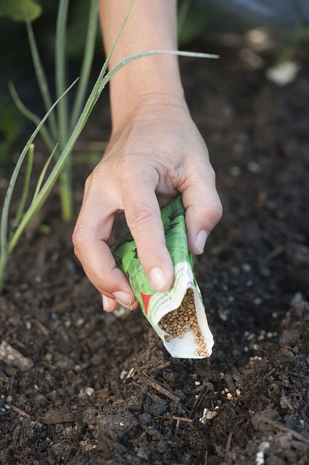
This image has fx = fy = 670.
Say how much deeper the green plant stem seen at (41, 78) sits than the long grass-like leaf seen at (136, 57). (Unit: mm) Just the number.
124
What depth would a depth sensor at the camera report for point (118, 106), in mm? Just the number.
495
Of point (240, 188) and point (181, 205), which lies nearer to the camera?
point (181, 205)
